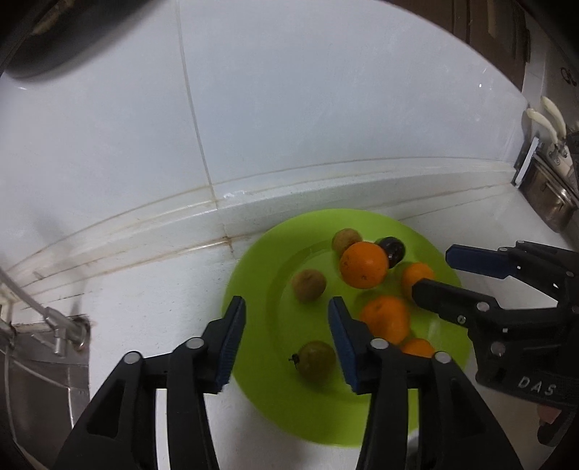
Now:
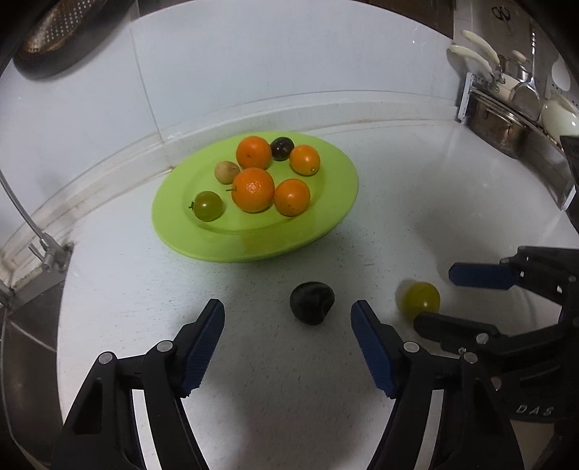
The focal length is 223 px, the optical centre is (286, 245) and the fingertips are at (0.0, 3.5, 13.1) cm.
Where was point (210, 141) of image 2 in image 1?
[287, 209]
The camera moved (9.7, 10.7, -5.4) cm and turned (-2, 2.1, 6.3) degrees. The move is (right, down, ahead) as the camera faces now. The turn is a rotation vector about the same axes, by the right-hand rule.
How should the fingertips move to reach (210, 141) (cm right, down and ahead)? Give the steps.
In image 1: (287, 209)
Lens distortion: too large to triangulate
Depth ≈ 28.2 cm
Right of the camera ≈ -10.9 cm
Down from the camera ≈ -15.0 cm
From the fingertips = (right, down, depth) - fingertips = (-10.9, -15.0, 28.2) - (0.0, 3.5, 13.1) = (-10.9, -18.5, 15.1) cm
Between the fingers? no
